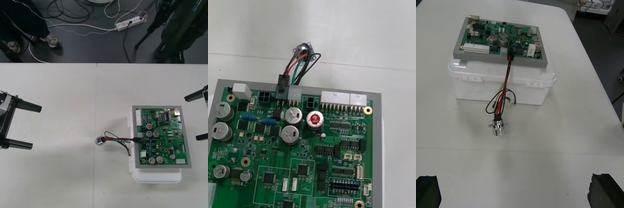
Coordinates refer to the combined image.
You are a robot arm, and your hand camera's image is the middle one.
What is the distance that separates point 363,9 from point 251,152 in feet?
1.318

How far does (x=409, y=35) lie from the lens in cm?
45.0

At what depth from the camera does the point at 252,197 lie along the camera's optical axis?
0.207 m

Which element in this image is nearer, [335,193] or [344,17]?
[335,193]

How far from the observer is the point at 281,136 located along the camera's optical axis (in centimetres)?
21.4

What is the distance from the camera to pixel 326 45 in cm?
43.5

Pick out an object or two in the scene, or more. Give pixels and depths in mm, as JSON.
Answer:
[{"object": "plug", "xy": [283, 84], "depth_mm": 235}]

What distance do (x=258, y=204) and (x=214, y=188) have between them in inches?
1.92

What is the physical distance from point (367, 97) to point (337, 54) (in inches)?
8.10

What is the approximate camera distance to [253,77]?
40.2 centimetres

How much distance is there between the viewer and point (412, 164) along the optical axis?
351 mm

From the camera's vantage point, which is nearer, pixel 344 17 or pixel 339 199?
pixel 339 199

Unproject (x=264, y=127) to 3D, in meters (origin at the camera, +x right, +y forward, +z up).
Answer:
(-0.052, 0.231, -0.027)

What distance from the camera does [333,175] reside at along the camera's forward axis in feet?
0.710

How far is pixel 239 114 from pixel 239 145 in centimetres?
3.5

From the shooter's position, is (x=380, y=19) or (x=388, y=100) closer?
(x=388, y=100)

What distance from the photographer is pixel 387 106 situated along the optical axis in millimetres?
389

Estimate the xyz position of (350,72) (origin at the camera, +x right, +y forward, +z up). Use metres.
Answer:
(0.074, 0.413, 0.060)
